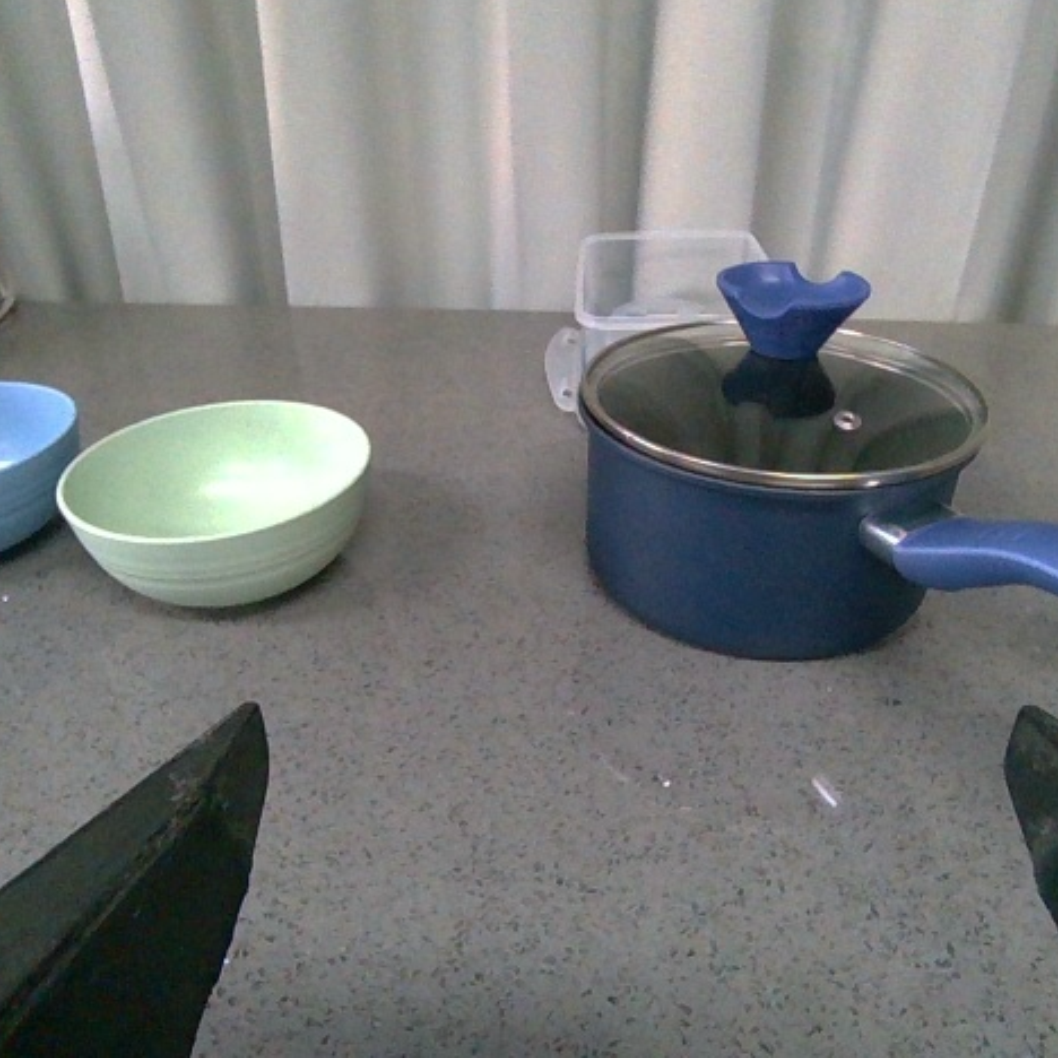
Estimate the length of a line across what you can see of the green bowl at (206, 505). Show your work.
Actual size ≈ 12.7 cm
Edges: (57, 503), (362, 503)
Size in the image = 362 - 57 = 305 px
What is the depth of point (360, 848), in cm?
29.0
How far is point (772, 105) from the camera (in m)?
0.677
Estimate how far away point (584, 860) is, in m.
0.286
